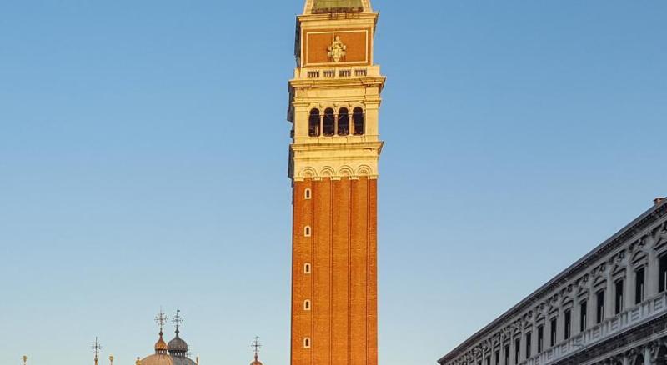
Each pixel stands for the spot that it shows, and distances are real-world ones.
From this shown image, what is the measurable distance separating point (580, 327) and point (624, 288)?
6.27 meters

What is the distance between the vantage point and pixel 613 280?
51688mm

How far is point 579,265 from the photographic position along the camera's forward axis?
55.6 metres

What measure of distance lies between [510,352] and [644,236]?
2369cm

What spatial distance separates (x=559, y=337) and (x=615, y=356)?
9214mm

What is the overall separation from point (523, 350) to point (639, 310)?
19.7 meters

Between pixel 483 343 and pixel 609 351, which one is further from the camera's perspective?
pixel 483 343

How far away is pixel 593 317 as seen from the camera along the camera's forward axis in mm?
53844

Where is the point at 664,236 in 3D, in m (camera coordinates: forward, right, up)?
(45.88, 12.42, -2.02)

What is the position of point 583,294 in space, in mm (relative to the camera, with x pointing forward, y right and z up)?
(55594, 11371, -5106)

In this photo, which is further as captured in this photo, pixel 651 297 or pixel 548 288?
pixel 548 288

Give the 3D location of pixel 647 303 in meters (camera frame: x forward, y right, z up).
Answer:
(46.84, 12.04, -4.65)

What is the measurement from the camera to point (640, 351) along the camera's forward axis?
4709cm

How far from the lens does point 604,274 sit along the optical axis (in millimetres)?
52781

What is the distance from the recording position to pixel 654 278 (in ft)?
153

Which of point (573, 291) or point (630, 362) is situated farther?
point (573, 291)

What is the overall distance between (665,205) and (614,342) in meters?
7.68

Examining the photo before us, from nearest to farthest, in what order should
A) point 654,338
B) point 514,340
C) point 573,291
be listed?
1. point 654,338
2. point 573,291
3. point 514,340

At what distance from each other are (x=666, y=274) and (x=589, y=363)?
9.21 m

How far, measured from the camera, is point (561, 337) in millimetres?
58875

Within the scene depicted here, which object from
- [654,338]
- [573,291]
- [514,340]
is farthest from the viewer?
[514,340]

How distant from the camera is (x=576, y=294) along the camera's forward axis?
56.6 metres

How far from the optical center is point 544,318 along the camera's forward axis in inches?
2446
